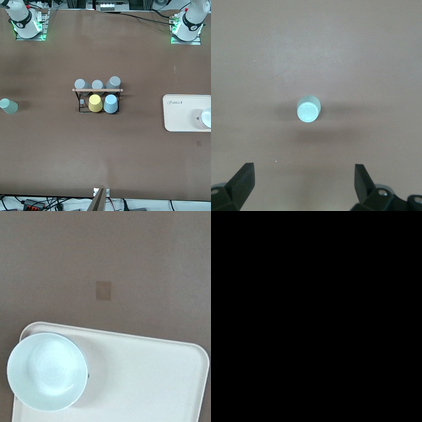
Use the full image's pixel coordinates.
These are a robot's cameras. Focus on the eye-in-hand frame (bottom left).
How wide do my fingers need to spread to hold the pale bluish-white cup located at [48, 373]? Report lengths in centimetres. Round it. Format: JSON
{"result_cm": 12}
Judging from the image, how far is the cream tray located at [167, 388] from the pale bluish-white cup located at [48, 373]? Report lengths in centimetres. Round it. Format: JSON
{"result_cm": 20}
What's the camera depth reading for the cream tray located at [167, 388]? Report lengths in centimetres. Round it. Format: JSON
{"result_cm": 53}
Please report the distance between the lens and the pale bluish-white cup located at [48, 373]. Report lengths in centimetres. Round it. Format: JSON
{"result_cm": 52}
